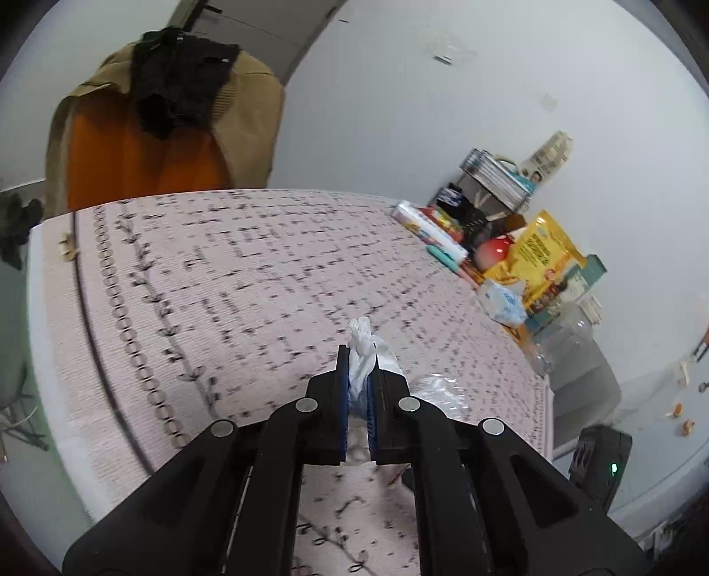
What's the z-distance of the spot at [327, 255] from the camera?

35.8 cm

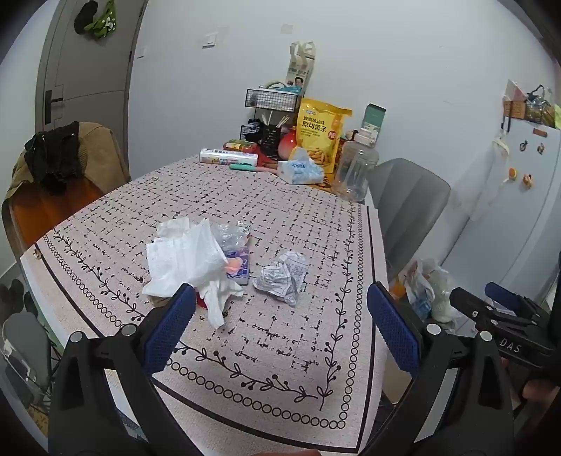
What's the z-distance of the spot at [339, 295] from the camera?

32.6 cm

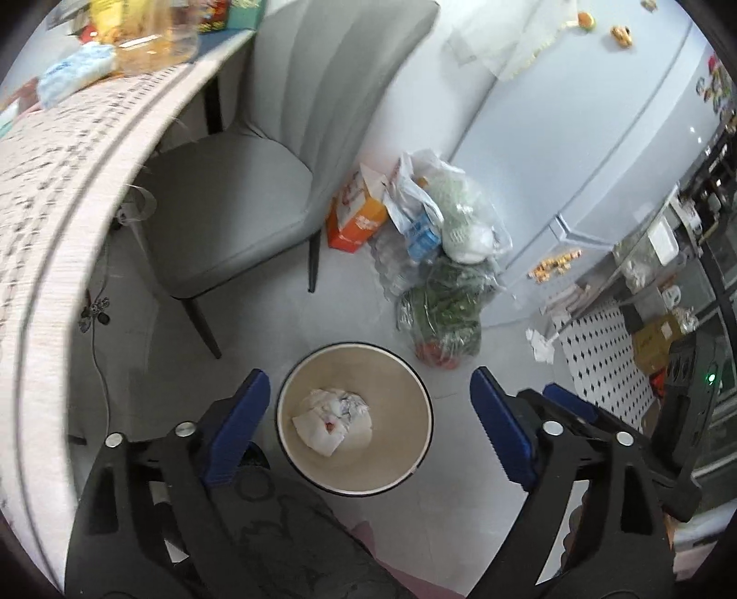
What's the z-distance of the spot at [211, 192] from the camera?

49.2 cm

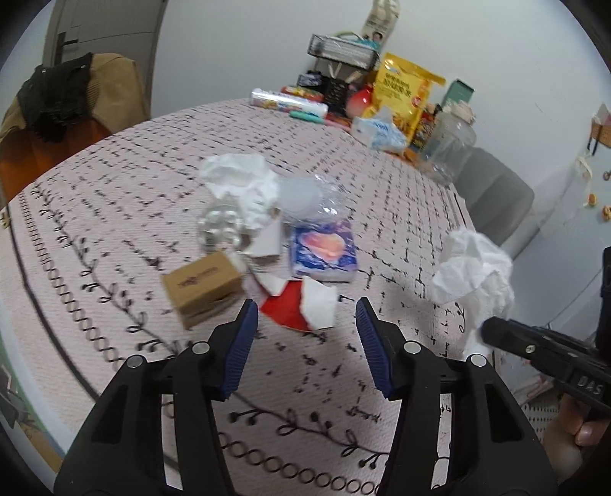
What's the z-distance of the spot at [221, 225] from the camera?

16.2 cm

